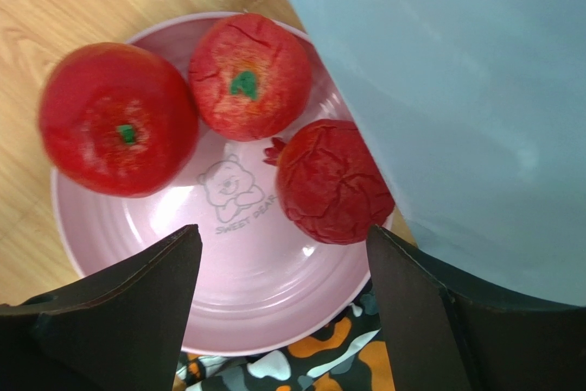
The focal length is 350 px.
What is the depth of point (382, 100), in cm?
21.3
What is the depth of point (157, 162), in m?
0.161
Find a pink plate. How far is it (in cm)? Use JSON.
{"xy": [280, 280], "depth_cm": 23.1}
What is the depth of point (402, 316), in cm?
10.5
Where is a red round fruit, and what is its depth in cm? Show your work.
Location: (118, 123)
Opposite edges: (100, 192), (137, 47)
Apparent size = sqrt((137 - 100)**2 + (192 - 47)**2) = 150 px
Real size ~ 7.0 cm
Depth = focal length * real size / apparent size = 350 * 7.0 / 150 = 16.3 cm
